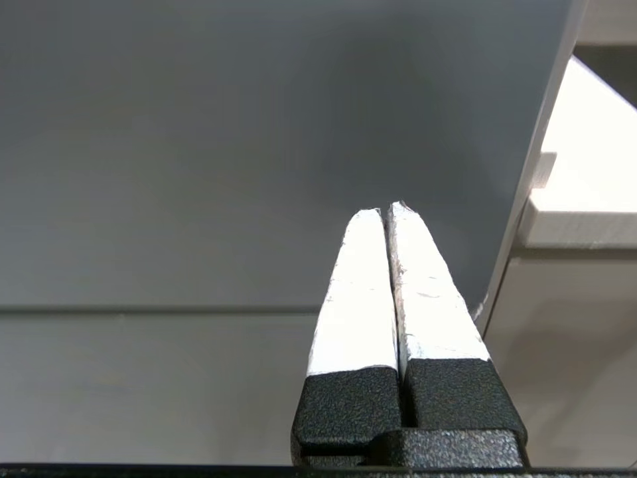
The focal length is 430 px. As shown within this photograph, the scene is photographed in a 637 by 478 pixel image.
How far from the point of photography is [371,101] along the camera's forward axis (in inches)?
9.09

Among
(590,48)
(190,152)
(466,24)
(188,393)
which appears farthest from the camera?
(590,48)

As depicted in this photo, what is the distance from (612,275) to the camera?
0.396 meters

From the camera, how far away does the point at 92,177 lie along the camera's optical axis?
268mm

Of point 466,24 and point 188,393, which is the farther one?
point 188,393

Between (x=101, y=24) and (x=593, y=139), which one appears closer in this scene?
(x=101, y=24)

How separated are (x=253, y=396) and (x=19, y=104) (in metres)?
0.308

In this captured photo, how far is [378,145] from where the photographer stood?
0.815 ft

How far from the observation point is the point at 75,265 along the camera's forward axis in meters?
0.315

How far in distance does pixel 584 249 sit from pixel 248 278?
301mm

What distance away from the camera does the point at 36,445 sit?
1.595 ft

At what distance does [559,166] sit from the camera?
39.2cm

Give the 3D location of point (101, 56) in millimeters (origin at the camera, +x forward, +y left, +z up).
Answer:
(221, 108, 91)

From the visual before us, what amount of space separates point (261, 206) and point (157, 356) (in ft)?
0.629

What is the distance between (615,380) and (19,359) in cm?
64.9

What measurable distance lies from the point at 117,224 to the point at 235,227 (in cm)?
7.7

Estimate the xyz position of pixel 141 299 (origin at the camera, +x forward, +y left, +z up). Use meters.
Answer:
(0.336, 0.135, -0.046)

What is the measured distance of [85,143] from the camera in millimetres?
253

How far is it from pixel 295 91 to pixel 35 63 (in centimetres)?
13.1

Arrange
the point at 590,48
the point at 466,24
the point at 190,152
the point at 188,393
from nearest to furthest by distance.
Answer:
the point at 466,24, the point at 190,152, the point at 188,393, the point at 590,48

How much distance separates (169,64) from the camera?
22.1cm

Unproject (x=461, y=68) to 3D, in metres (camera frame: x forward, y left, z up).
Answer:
(0.218, -0.074, 0.088)
